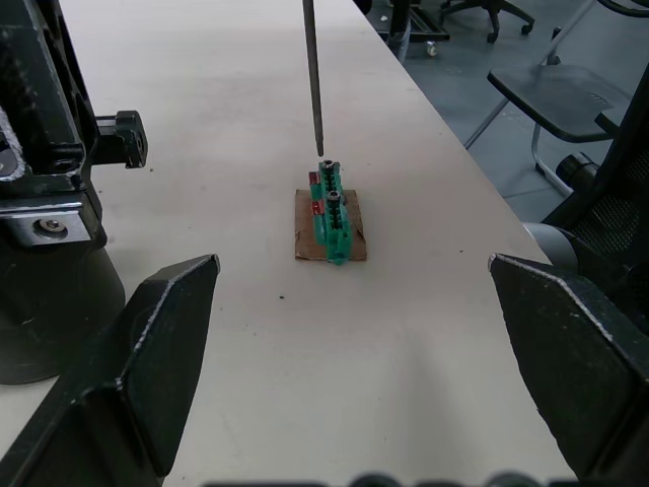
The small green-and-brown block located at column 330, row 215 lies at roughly 15.3 cm from the camera.
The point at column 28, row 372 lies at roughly 11.2 cm from the camera.
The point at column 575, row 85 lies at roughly 102.8 cm from the camera.
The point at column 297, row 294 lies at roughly 14.5 cm from the camera.
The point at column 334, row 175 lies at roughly 17.0 cm from the camera.
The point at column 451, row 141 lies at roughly 21.9 cm from the camera.
